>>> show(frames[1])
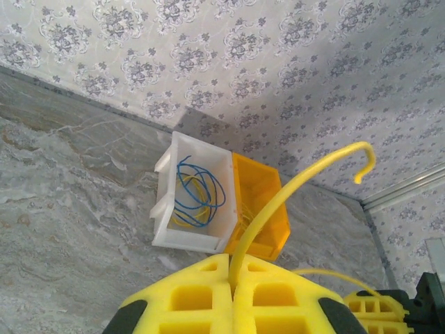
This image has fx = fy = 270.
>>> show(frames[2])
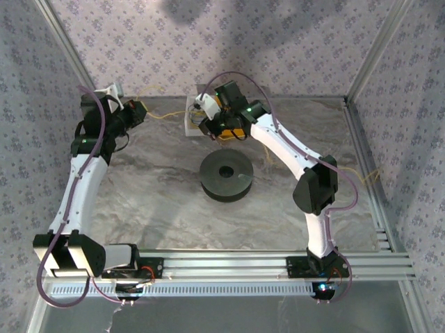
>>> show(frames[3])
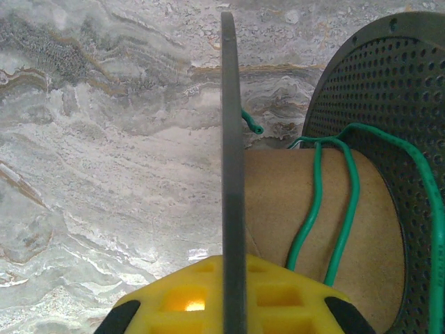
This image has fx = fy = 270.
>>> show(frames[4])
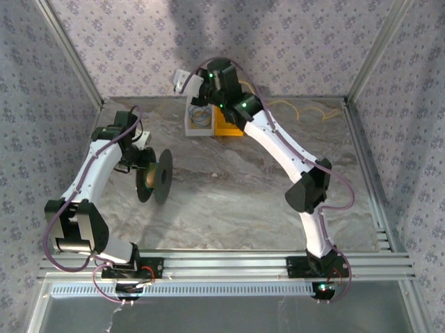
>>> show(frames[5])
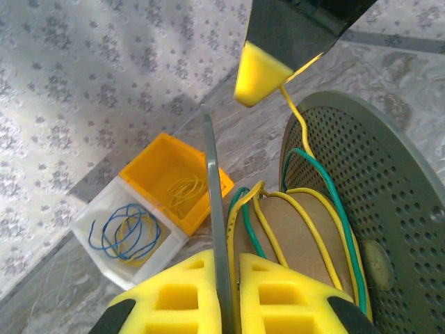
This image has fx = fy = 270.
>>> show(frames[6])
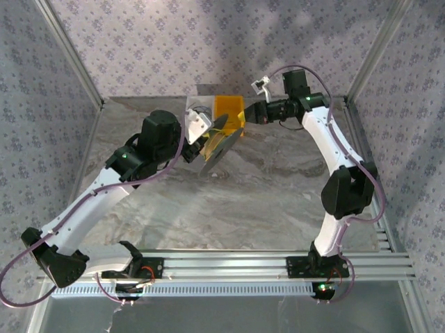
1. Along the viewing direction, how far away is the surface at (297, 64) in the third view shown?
It's 0.217 meters away.
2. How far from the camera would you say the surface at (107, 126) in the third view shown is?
It's 0.223 meters away.
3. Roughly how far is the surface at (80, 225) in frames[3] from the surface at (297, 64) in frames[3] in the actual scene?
The distance is about 0.230 meters.
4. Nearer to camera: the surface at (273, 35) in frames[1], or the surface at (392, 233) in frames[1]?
The surface at (273, 35) in frames[1].
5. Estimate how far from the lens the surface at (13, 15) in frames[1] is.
Depth: 0.370 meters.
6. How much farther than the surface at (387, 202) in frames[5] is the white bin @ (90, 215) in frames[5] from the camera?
0.374 meters more distance.
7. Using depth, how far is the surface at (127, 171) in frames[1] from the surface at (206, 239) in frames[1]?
~0.177 meters
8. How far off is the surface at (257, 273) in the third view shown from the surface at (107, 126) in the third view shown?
My estimate is 0.192 meters.
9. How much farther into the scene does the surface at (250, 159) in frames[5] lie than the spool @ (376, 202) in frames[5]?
My estimate is 0.420 meters.
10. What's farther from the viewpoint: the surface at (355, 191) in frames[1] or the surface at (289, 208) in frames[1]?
The surface at (355, 191) in frames[1], it's more distant.
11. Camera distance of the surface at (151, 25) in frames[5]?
It's roughly 0.535 meters from the lens.
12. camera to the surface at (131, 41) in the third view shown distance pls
0.211 meters, roughly.
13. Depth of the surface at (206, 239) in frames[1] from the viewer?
It's about 0.433 meters away.
